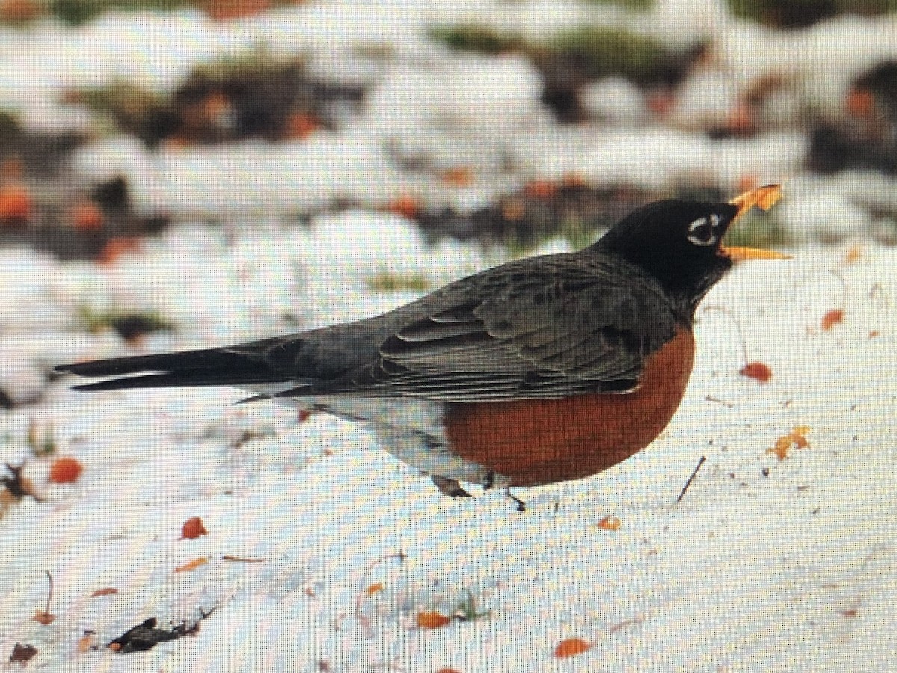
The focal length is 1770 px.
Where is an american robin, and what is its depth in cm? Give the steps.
Position in the image: (503, 353)
Opposite edges: (57, 369), (783, 256)
Span in the image = sqrt((783 - 57)^2 + (369 - 256)^2) = 735 px
Real span ≈ 24.5 cm
Distance = focal length * real span / span in the image = 1770 * 24.5 / 735 = 59.0 cm
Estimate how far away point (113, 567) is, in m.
0.589
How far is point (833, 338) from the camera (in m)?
0.597
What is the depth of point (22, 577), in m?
0.591
